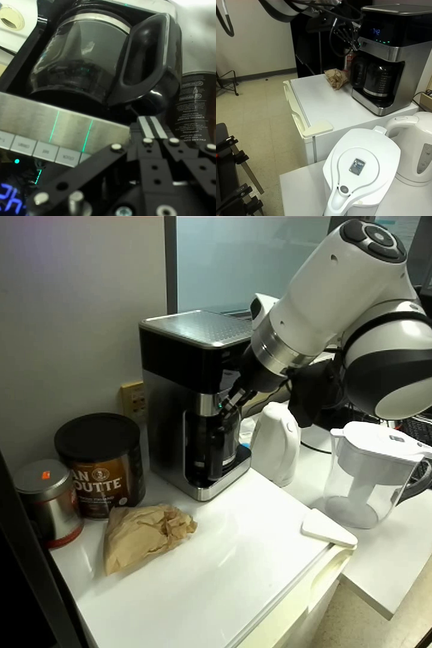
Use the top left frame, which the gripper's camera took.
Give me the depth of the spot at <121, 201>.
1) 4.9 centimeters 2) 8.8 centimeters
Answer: 2
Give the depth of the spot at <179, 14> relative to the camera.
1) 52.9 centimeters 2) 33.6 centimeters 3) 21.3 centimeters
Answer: 2
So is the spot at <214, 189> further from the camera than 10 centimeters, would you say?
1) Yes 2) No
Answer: 2
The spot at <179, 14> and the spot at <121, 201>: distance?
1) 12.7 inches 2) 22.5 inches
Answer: 1
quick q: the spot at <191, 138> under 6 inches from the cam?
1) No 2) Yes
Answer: 1
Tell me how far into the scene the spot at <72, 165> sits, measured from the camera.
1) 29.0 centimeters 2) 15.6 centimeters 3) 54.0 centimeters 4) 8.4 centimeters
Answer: 2
